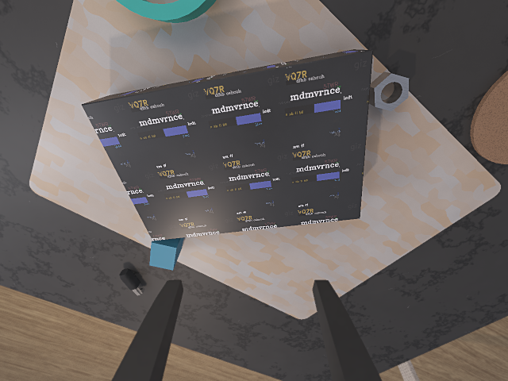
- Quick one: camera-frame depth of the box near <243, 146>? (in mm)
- 190 mm
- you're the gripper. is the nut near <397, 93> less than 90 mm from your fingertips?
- no
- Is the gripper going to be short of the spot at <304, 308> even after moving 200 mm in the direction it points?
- no
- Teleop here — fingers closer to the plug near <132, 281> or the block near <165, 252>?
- the block
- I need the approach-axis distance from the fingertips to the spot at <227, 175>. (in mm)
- 105 mm
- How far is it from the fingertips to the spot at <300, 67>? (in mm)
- 140 mm
